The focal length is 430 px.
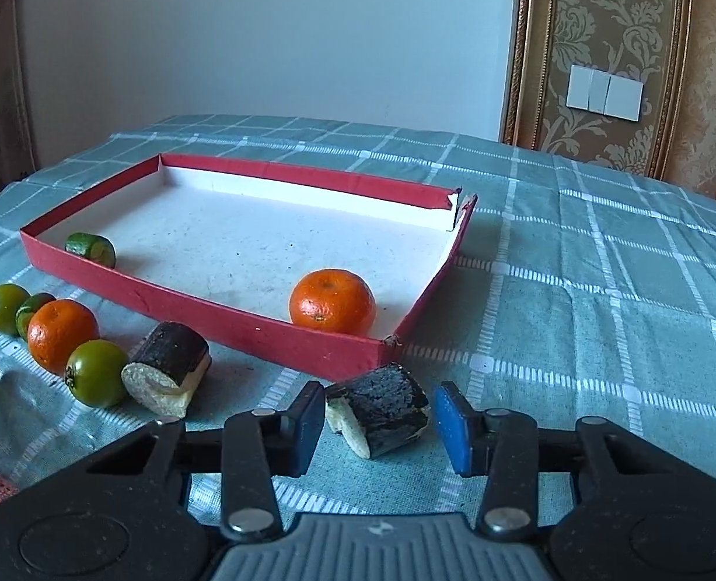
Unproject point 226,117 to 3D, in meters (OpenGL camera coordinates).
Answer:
(-0.242, 0.315, -0.730)

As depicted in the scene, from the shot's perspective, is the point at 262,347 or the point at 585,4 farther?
the point at 585,4

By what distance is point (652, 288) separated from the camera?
29.2 centimetres

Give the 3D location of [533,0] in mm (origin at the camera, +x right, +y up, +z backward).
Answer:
(324, 550, -641)

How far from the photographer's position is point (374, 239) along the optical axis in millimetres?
334

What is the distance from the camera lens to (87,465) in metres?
0.065

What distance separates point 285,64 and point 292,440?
36.09 inches

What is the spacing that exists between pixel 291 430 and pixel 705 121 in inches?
45.93

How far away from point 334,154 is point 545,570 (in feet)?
1.741

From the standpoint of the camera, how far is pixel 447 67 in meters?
0.803

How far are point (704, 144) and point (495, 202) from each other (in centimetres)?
84.6

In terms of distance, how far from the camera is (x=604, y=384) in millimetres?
210

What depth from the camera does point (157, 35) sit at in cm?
81.2

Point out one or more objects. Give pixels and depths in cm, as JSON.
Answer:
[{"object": "white check", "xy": [618, 307], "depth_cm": 27.1}, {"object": "green chunk", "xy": [90, 248], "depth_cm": 26.2}, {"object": "white floor", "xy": [212, 257], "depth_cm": 31.0}]

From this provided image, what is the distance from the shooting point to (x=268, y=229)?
0.345 meters

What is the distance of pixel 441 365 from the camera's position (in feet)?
0.734

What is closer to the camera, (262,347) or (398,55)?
(262,347)

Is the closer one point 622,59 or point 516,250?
point 516,250
